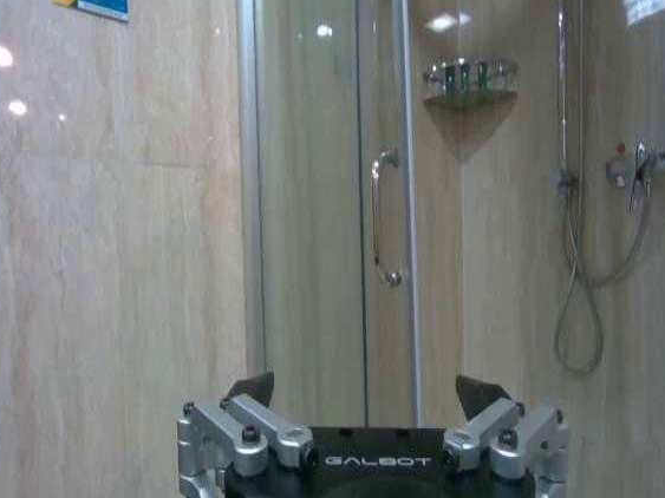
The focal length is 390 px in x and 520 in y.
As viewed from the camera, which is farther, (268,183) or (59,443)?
(268,183)

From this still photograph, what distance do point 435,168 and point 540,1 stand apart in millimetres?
481

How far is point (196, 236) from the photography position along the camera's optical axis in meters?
0.843

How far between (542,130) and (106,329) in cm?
122.1

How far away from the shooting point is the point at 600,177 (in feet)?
3.437

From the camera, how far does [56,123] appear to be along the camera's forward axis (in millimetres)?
709

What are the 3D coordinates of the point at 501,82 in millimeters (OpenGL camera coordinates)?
(548, 406, -1239)

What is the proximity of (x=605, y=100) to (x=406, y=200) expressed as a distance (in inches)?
32.38

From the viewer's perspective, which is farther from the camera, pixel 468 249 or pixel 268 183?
pixel 468 249

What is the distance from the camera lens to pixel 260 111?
89.6cm

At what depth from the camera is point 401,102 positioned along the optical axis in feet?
1.912

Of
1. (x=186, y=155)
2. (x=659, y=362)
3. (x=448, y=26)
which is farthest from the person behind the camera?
(x=448, y=26)

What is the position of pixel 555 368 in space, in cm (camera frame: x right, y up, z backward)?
(68.1, -27.4, -114.6)

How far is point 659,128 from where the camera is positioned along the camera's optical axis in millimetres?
945

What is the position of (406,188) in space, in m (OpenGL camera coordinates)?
(0.111, 0.068, -0.577)

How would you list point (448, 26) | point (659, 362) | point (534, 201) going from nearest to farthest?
point (659, 362)
point (534, 201)
point (448, 26)

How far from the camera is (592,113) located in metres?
1.057

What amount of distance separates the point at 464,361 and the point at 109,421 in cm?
111.1

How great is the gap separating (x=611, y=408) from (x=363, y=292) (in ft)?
2.887

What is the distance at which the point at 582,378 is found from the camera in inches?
42.75

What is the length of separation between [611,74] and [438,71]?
49.0 cm

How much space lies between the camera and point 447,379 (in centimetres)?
132.9
